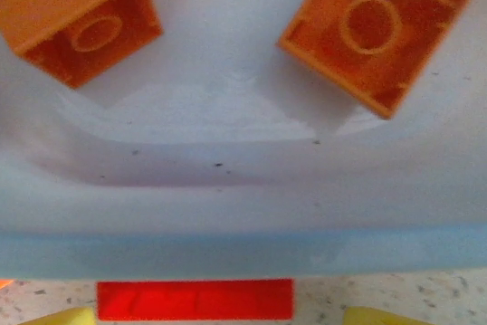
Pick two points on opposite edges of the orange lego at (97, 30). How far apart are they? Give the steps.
Actual size ≈ 4.1 cm
Endpoints: (0, 30), (162, 30)
Size in pixels = 162 − 0 = 162 px
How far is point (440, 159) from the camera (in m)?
0.101
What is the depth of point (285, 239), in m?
0.042
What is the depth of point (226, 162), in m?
0.101
